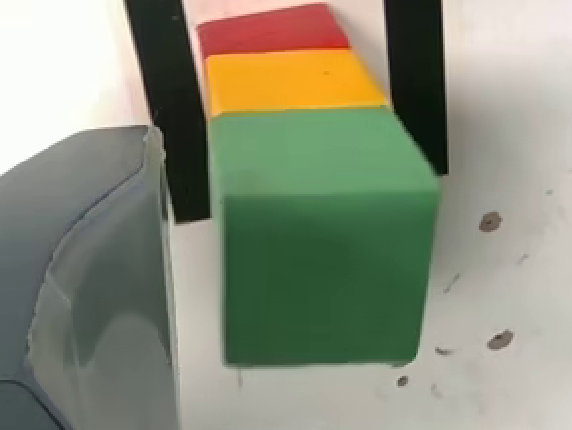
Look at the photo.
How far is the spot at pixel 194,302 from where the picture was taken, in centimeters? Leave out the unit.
29.2
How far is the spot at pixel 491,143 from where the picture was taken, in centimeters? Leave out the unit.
27.8
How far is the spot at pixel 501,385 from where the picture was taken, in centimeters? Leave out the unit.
33.4
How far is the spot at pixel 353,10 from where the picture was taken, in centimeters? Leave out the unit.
24.8
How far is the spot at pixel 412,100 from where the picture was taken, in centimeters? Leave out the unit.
26.5
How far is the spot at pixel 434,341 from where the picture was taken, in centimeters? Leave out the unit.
31.8
